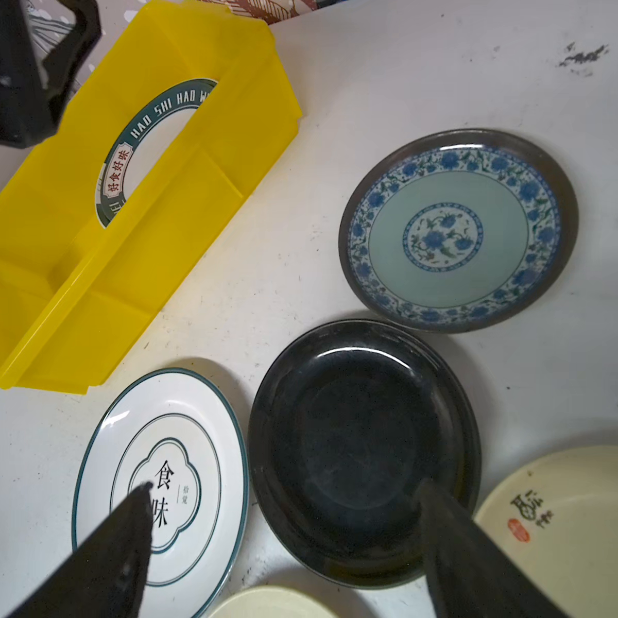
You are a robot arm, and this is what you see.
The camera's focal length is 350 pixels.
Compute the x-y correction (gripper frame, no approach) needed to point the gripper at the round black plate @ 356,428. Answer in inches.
right: 1.8 inches, then down: 3.5 inches
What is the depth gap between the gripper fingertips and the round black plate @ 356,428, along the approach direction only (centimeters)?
11.6 centimeters
